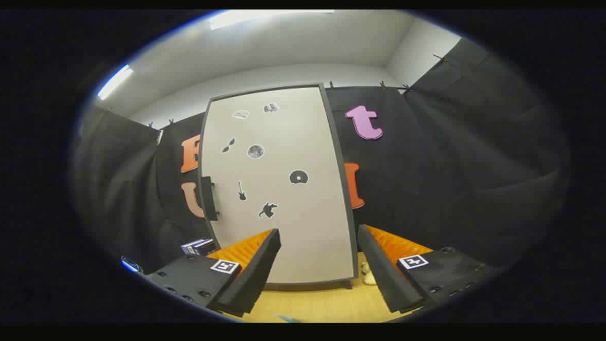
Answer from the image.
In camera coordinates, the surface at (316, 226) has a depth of 409 millimetres.
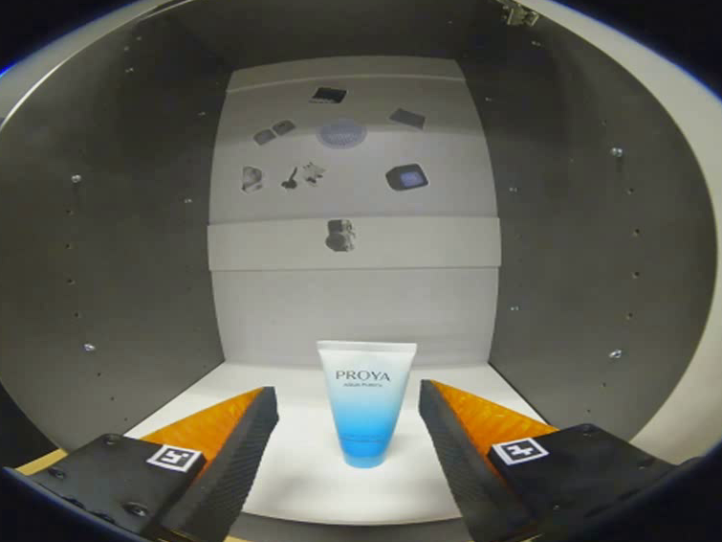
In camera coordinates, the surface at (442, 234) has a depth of 424 millimetres.
